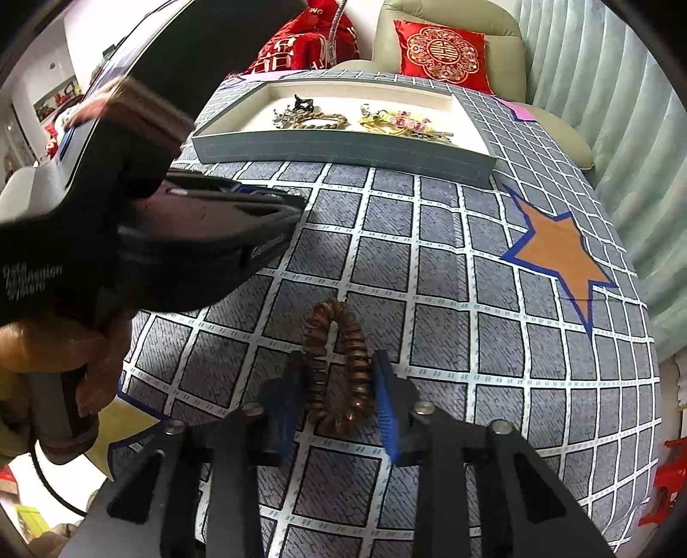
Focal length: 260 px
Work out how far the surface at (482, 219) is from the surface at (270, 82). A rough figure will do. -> It's about 15 inches.
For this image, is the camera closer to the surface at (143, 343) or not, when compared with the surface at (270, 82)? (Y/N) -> Y
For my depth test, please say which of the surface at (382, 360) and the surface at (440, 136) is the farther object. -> Farther: the surface at (440, 136)
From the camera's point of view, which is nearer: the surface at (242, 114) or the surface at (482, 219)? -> The surface at (482, 219) is the nearer one.
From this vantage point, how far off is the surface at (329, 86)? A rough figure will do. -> Looks like 12 inches.
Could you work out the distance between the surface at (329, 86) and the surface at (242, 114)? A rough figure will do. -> ~5 inches
